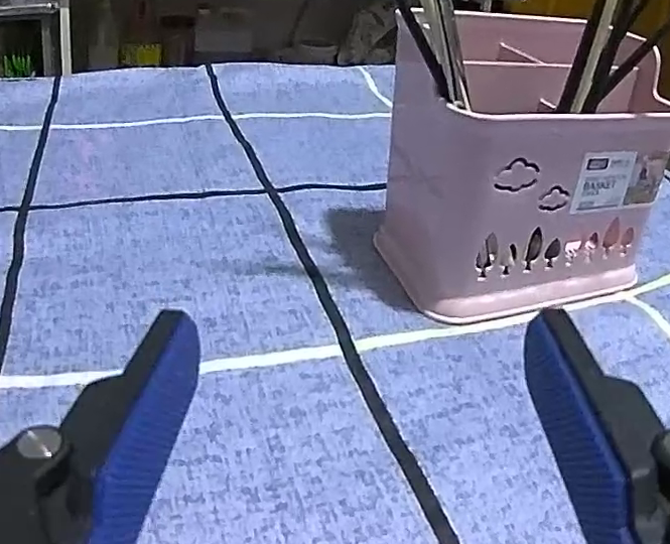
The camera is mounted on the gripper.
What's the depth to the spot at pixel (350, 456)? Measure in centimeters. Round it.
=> 23
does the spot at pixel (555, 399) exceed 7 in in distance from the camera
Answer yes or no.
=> no
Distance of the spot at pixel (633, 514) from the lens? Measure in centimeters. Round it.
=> 7
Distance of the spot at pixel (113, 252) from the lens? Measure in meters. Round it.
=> 0.33
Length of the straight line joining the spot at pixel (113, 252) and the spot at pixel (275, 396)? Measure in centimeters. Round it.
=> 14
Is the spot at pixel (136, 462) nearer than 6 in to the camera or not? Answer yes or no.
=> yes
